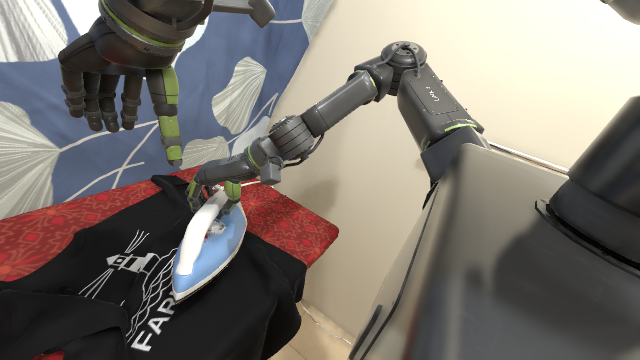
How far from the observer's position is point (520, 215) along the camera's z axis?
11.9cm

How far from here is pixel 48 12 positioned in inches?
18.99

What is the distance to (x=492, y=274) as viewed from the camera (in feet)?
0.24

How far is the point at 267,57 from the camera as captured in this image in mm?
961

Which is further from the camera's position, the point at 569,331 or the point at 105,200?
the point at 105,200

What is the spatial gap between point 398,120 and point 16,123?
3.153ft

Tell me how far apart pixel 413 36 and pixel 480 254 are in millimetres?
784

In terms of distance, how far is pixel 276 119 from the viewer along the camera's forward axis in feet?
3.44

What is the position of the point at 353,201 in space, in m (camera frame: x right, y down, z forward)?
(0.138, 0.088, 0.972)

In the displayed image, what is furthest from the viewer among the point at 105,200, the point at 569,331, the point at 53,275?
the point at 105,200

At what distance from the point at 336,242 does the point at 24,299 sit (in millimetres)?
902

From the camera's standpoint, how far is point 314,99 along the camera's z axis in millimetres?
921

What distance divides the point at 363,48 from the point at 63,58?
74.3cm

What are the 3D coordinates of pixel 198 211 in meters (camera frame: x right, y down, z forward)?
(-0.223, 0.058, 0.434)

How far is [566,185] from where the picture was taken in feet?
0.41

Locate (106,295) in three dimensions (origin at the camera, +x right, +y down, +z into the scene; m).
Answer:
(-0.394, 0.213, 0.436)

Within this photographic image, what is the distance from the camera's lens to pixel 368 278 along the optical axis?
1055 millimetres

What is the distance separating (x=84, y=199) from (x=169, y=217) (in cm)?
22.2

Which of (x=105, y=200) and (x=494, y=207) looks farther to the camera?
(x=105, y=200)

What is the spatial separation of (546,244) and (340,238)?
997mm

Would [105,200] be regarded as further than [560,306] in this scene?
Yes

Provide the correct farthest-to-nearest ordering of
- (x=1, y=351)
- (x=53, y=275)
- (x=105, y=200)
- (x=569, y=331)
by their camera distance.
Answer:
(x=105, y=200), (x=53, y=275), (x=1, y=351), (x=569, y=331)

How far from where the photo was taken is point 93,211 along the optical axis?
59.5 centimetres
